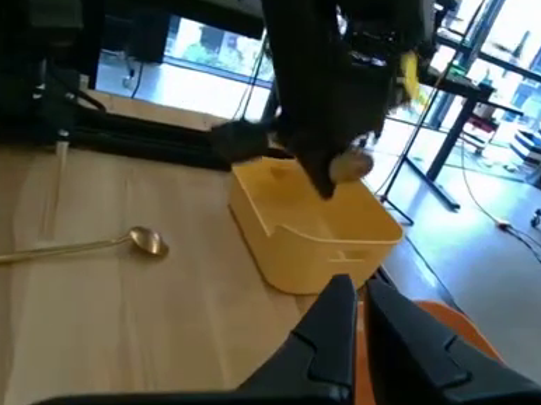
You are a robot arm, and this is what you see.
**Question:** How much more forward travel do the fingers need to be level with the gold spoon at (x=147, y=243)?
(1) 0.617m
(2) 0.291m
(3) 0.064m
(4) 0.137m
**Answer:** (2)

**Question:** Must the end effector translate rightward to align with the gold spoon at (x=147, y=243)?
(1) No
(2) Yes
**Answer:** (1)

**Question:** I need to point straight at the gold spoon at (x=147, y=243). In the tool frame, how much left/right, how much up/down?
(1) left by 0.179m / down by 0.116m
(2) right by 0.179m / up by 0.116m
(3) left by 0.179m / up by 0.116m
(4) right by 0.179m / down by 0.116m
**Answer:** (1)

